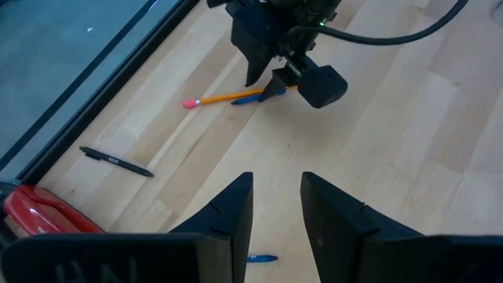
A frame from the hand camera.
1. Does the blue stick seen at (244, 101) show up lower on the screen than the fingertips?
No.
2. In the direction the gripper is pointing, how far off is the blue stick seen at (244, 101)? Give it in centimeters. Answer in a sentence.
Looking down the gripper's axis, the fingertips are behind the blue stick seen at (244, 101) by 30.9 centimeters.
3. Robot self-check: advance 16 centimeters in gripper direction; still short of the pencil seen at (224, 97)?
Yes.
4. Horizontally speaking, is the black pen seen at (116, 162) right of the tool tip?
No.
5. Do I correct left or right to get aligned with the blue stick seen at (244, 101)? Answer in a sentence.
In the photo, the blue stick seen at (244, 101) is found to the left of the gripper.
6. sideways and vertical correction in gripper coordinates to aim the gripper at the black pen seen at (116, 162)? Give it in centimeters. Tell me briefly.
Move 22.7 centimeters left and 10.8 centimeters down.
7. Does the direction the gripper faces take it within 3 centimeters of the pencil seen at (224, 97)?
No.
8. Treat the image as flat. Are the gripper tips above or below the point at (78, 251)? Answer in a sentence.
In the image, the gripper tips are above the point at (78, 251).
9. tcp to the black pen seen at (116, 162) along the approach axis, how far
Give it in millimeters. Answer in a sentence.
The approach-axis offset between the TCP and the black pen seen at (116, 162) is 267 millimeters.
